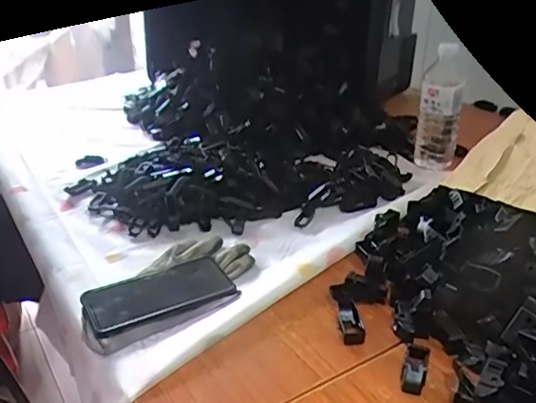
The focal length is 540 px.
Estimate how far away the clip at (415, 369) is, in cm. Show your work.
Edges: (420, 345), (410, 394)
True size across the line of sight ≈ 4.9 cm
Size in the image = sqrt((420 - 410)^2 + (394 - 345)^2) = 50 px
Depth = focal length * true size / size in the image = 540 * 4.9 / 50 = 52.9 cm
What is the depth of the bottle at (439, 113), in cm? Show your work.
Edges: (450, 42), (430, 169)
True size across the line of sight ≈ 21.8 cm
Size in the image = sqrt((450 - 430)^2 + (169 - 42)^2) = 129 px
Depth = focal length * true size / size in the image = 540 * 21.8 / 129 = 91.3 cm
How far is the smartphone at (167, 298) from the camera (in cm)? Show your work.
Edges: (86, 318), (222, 271)
True size across the line of sight ≈ 16.6 cm
Size in the image = sqrt((222 - 86)^2 + (318 - 271)^2) = 144 px
Depth = focal length * true size / size in the image = 540 * 16.6 / 144 = 62.2 cm
